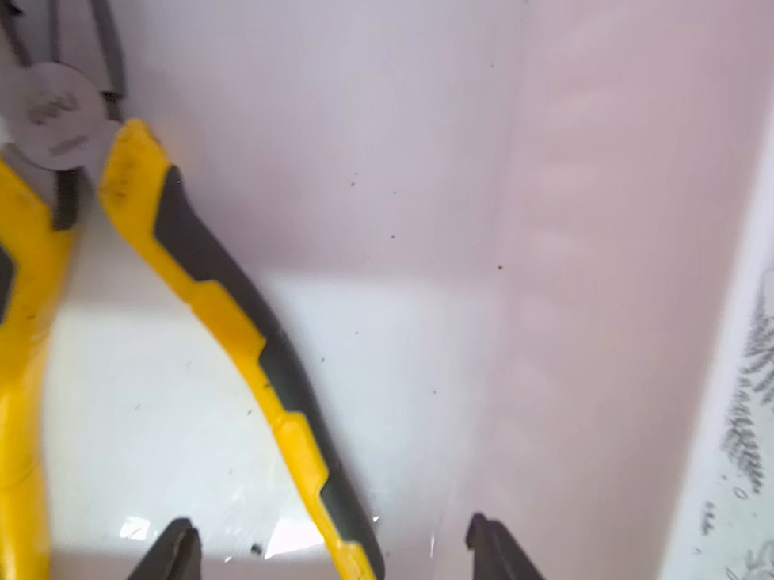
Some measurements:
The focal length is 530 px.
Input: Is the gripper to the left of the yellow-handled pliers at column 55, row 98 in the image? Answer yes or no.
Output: no
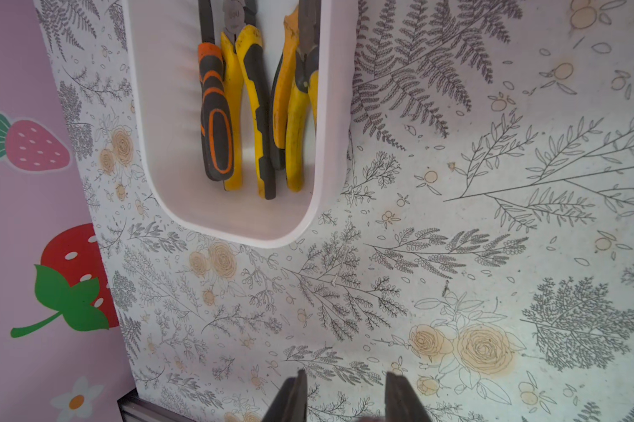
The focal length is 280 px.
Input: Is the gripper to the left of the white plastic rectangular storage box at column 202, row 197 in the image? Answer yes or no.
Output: no
